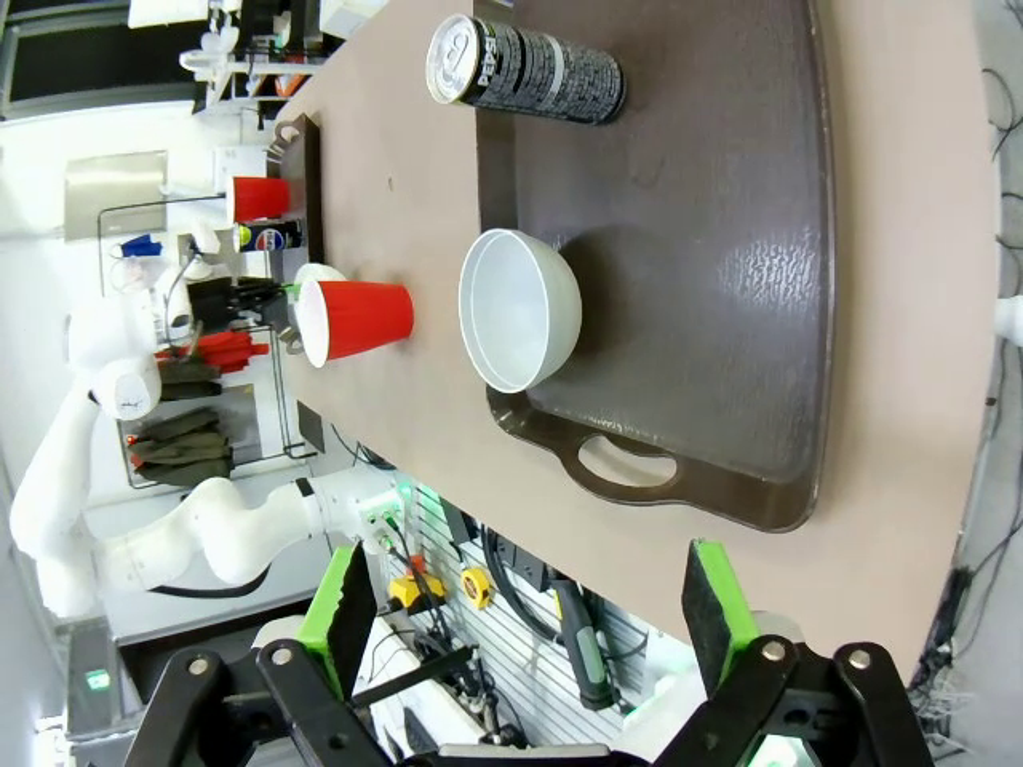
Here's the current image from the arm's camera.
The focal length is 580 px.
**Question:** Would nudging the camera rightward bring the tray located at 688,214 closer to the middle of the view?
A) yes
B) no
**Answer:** A)

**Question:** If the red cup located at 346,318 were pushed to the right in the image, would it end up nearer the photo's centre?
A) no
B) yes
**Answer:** B)

